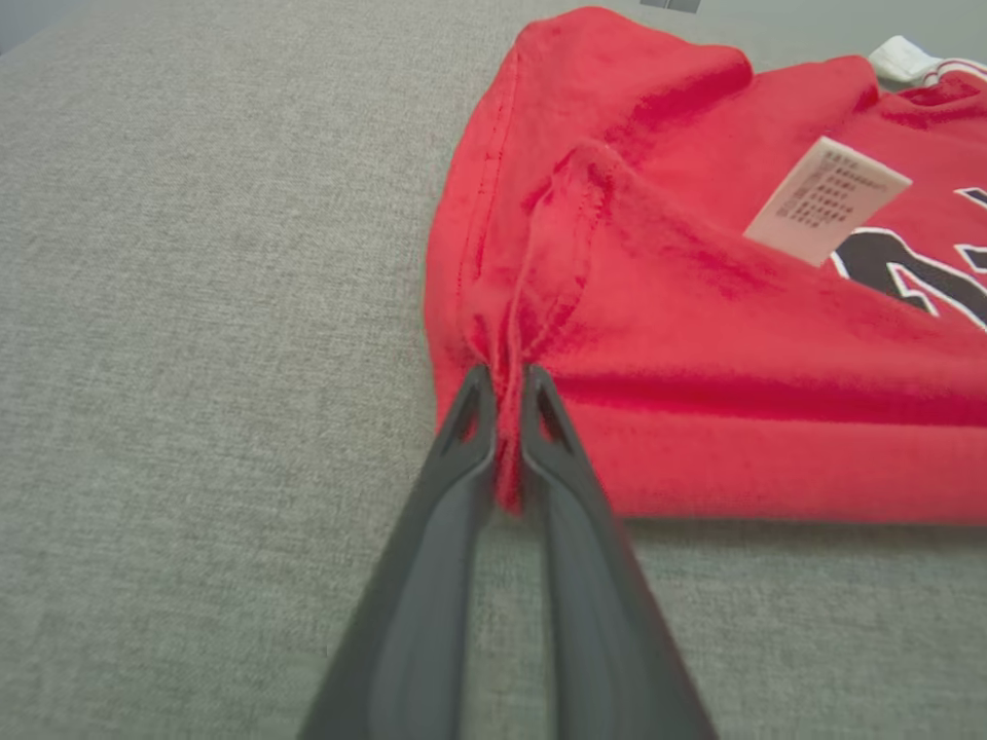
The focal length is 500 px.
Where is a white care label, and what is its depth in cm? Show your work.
Position in the image: (826, 199)
Edge pixels: (790, 254), (866, 156)
Apparent size = sqrt((866 - 790)^2 + (254 - 156)^2) = 124 px
Actual size ≈ 3.3 cm
Distance = focal length * actual size / apparent size = 500 * 3.3 / 124 = 13.3 cm
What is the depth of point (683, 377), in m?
0.125
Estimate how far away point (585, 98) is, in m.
0.187
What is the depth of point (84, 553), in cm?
10.8
